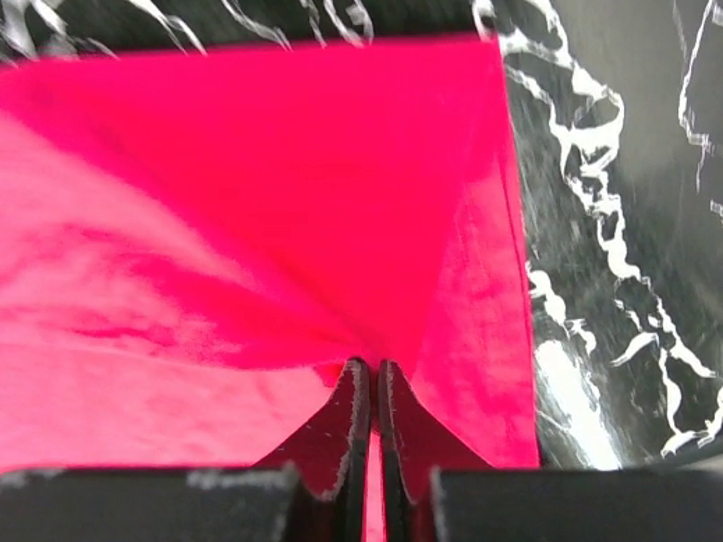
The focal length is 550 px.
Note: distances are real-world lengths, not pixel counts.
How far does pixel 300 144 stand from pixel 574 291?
0.133m

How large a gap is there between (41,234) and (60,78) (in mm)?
69

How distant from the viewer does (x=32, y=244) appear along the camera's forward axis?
23.8cm

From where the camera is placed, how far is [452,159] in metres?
0.206

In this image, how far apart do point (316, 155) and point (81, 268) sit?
0.388ft

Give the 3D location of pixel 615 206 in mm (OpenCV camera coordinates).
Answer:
(102, -26, 217)

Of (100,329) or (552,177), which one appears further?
(100,329)

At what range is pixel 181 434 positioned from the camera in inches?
11.49

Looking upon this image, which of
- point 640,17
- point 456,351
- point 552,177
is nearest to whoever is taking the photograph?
point 640,17

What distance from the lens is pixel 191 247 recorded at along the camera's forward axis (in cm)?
23.1

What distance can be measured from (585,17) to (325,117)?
95 millimetres

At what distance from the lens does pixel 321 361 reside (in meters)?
0.253

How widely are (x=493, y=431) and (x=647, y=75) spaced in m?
0.172

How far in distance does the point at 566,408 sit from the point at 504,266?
0.096 metres

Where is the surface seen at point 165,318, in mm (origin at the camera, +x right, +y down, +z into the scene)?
(-89, 22, 250)

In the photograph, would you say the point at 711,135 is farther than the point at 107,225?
No

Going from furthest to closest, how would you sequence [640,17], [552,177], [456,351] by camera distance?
[456,351] > [552,177] > [640,17]

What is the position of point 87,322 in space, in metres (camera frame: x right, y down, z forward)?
(-0.127, 0.024, 0.256)

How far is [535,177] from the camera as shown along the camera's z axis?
213 millimetres

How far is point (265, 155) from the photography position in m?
0.210

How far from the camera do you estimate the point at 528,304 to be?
0.785 feet

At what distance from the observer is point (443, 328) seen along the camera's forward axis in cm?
24.1

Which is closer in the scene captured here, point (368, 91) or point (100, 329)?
point (368, 91)
